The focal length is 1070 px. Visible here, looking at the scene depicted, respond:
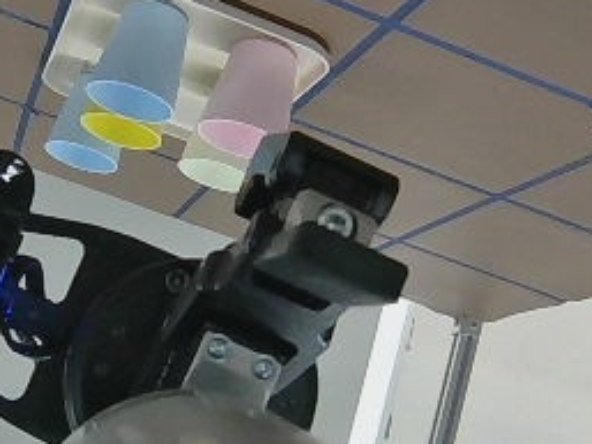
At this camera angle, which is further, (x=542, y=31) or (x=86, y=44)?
(x=86, y=44)

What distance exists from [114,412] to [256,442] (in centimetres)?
5.3

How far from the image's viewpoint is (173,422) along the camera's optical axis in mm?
157

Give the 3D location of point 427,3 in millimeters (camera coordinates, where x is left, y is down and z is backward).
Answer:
(-93, -157, -806)

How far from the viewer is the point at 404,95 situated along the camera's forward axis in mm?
958

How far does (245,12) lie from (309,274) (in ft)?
2.196

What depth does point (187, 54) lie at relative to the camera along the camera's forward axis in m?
0.973

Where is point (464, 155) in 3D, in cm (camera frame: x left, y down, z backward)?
(-15.7, -6.2, -105.3)

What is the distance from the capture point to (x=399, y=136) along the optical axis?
1047mm

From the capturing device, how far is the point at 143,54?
0.872m

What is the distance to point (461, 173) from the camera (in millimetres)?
1096

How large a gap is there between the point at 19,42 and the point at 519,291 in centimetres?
71.7

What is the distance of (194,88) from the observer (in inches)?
40.96

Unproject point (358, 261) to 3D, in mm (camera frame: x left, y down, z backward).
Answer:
(-13, 9, -238)

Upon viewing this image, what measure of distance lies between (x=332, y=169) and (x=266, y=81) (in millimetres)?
645

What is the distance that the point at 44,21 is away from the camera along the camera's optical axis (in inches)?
38.84

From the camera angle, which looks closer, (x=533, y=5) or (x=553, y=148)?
(x=533, y=5)

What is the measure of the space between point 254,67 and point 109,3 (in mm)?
137

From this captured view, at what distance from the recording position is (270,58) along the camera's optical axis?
0.907 meters

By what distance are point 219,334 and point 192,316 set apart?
0.53 inches
